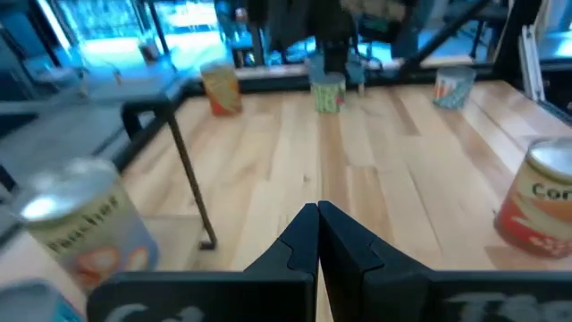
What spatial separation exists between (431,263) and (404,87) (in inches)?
17.96

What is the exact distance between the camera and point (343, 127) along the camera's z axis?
522 millimetres

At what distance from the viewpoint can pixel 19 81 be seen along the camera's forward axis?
272.5 centimetres

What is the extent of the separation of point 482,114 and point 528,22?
221mm

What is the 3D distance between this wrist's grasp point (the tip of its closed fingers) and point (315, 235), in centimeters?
3.3

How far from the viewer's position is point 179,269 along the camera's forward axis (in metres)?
0.258

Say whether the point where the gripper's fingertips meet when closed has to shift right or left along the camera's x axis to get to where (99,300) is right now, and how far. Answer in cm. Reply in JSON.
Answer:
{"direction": "left", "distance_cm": 3.4}

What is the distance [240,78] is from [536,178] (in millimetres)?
637

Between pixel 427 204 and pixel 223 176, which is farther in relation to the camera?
pixel 223 176

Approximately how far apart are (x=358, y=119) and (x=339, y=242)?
0.492m

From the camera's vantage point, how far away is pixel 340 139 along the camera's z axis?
1.604 feet

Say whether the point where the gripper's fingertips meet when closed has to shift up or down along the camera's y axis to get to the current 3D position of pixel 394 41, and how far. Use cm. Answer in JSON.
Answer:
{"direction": "up", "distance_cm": 11.8}

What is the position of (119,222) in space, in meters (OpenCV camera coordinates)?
(-0.127, 0.044, 0.215)

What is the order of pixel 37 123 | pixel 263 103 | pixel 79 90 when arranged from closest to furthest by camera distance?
1. pixel 263 103
2. pixel 37 123
3. pixel 79 90

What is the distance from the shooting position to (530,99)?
54.6cm

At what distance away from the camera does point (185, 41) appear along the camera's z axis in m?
3.701

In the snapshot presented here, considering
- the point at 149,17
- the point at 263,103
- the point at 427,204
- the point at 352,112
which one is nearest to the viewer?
the point at 427,204

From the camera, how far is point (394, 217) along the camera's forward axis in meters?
0.341

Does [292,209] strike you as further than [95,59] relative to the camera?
No

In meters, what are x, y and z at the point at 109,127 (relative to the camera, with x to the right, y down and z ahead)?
(-1.561, -0.316, 2.500)

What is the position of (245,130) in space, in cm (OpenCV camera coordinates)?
(-8.2, -6.3, 54.7)

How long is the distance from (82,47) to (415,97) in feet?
15.084

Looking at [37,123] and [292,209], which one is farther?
[37,123]

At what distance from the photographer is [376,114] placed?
0.551 m

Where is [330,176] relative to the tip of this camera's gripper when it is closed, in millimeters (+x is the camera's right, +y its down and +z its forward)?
(49, -1, 304)

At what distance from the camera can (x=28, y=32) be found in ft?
10.506

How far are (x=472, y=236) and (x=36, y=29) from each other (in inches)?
180.35
